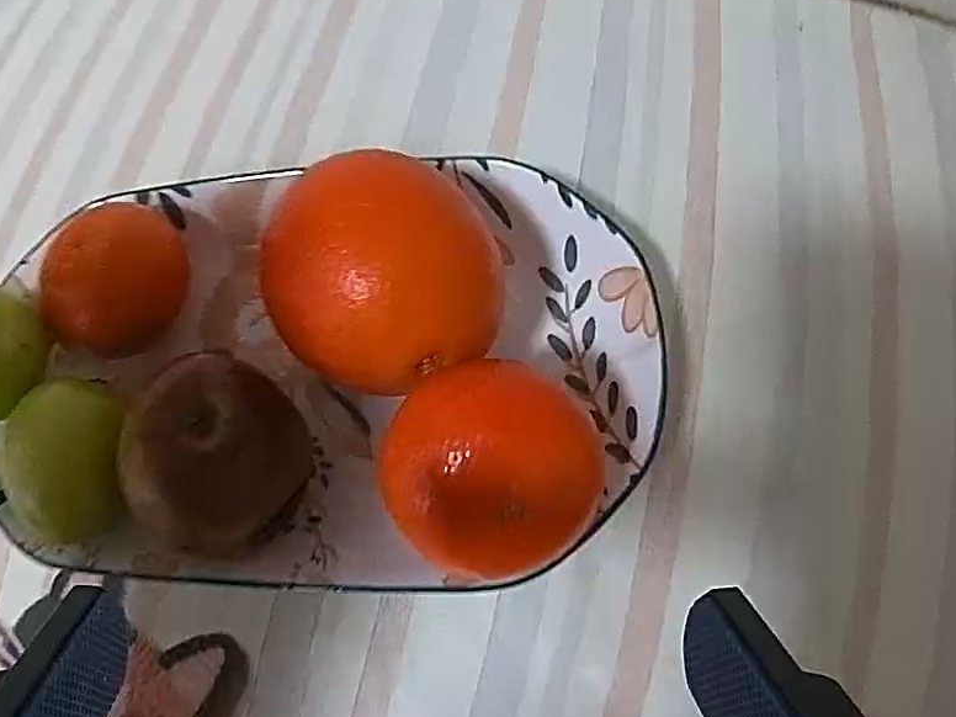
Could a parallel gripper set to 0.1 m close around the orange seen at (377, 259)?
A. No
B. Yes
B. Yes
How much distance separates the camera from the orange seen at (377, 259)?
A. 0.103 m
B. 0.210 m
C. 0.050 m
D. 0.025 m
B. 0.210 m
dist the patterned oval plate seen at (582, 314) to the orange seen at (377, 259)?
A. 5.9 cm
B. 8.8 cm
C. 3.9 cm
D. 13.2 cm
B. 8.8 cm
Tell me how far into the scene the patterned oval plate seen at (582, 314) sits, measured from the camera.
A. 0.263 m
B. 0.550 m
A. 0.263 m
